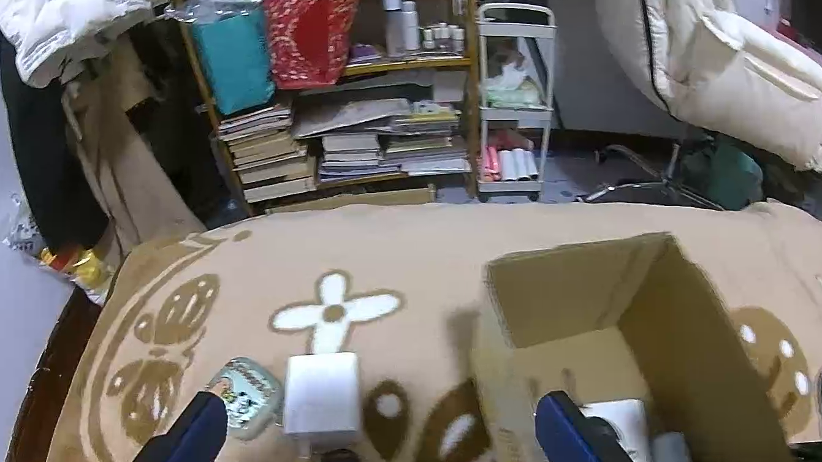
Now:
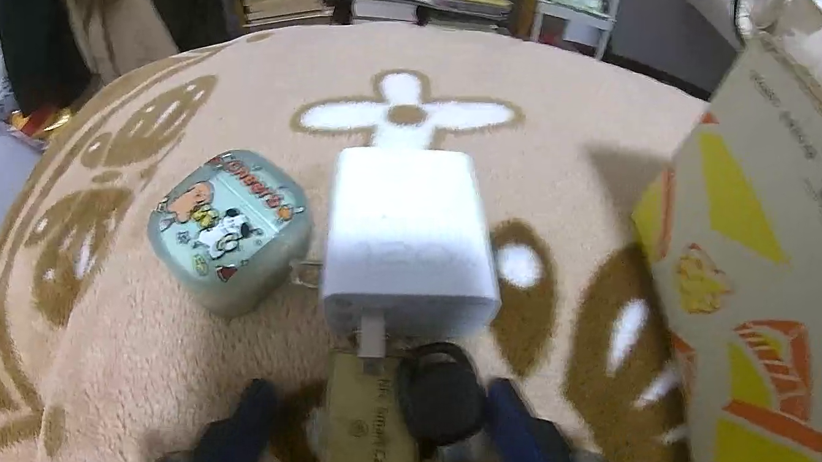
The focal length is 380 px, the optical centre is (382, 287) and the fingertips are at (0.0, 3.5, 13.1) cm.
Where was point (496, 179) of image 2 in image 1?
[381, 354]
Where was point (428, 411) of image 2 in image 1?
out of view
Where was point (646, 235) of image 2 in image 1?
[470, 375]
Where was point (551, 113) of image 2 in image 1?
[424, 293]
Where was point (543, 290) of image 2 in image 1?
[401, 416]
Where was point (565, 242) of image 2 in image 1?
[418, 388]
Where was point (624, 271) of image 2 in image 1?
[457, 399]
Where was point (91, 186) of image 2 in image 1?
[149, 357]
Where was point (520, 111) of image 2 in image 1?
[403, 298]
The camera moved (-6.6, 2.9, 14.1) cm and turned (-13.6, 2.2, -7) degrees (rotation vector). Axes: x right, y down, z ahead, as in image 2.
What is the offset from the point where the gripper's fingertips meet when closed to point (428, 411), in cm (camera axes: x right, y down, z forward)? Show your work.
In image 1: out of view, so can't triangulate
Estimated depth ≈ 10.8 cm
Right of the camera ≈ 1.4 cm
Down from the camera ≈ 3.7 cm
From the fingertips = (right, down, depth) − fingertips = (1.4, 3.7, 10.8) − (0.0, 3.5, 13.1) = (1.4, 0.2, -2.3) cm
Would closing now pinch that exact spot? yes
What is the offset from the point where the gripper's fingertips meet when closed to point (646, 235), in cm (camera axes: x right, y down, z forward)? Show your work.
In image 1: (470, 375)
Lens distortion: too large to triangulate
Estimated depth ≈ 13.6 cm
Right of the camera ≈ 11.6 cm
Down from the camera ≈ -2.3 cm
From the fingertips = (right, down, depth) − fingertips = (11.6, -2.3, 13.6) − (0.0, 3.5, 13.1) = (11.6, -5.8, 0.5) cm
Would closing now pinch that exact spot? no
